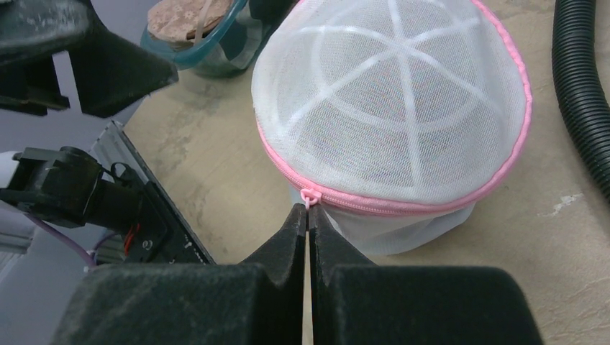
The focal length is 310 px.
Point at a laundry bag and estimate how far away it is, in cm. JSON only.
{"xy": [391, 108], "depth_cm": 14.7}
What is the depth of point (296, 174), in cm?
14.7
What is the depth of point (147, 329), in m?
0.030
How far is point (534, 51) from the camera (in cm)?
26.2
